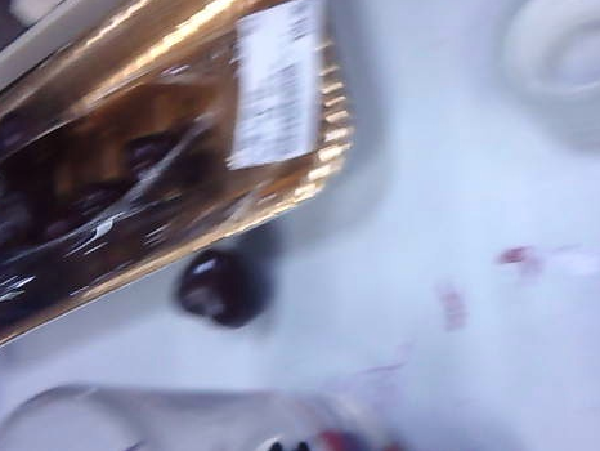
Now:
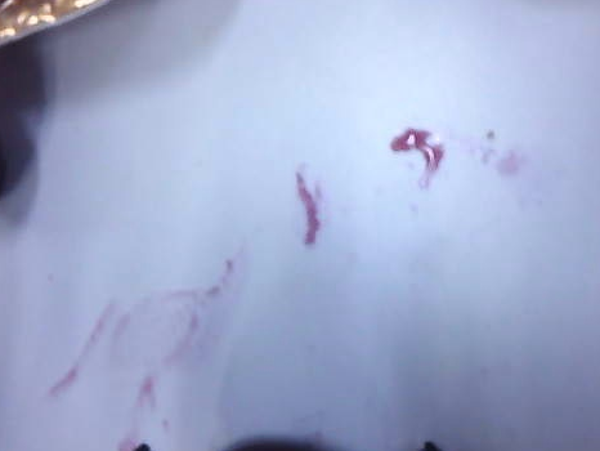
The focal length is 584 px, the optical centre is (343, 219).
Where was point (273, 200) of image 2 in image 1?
[426, 301]
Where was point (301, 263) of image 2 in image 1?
[449, 343]
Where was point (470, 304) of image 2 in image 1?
[568, 363]
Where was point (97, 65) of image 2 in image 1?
[310, 225]
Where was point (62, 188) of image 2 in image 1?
[294, 305]
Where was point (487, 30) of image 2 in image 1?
[556, 176]
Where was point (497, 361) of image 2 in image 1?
[592, 402]
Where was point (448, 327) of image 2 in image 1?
[554, 380]
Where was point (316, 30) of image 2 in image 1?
[444, 189]
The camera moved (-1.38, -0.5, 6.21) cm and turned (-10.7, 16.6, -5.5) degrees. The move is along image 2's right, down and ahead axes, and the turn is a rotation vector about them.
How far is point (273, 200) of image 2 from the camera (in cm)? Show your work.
Same point in image 1: (426, 301)
Lens distortion: small
Corrected for the turn = (426, 301) rotated by (10.7, -16.6, 5.5) degrees = (252, 190)
Disparity in x = 252 - 273 = -21 px
Pixels from centre = 252 - 343 = -91 px
Depth = (focal length * move right - pixels from centre * move ahead) / disparity = (584 * (-1.38) - (-91) * 6.21) / (-21) = (-805.92 - (-565.11)) / (-21) = -240.81 / (-21) = 11.5 cm
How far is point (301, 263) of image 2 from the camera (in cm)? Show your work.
Same point in image 1: (449, 343)
Lens distortion: small
Corrected for the turn = (449, 343) rotated by (10.7, -16.6, 5.5) degrees = (271, 232)
Disparity in y = 232 - 263 = -31 px
Pixels from centre = 232 - 219 = 13 px
Depth = (focal length * move down - pixels from centre * move ahead) / disparity = (584 * (-0.5) - 13 * 6.21) / (-31) = (-292 - 80.73) / (-31) = -372.73 / (-31) = 12.0 cm
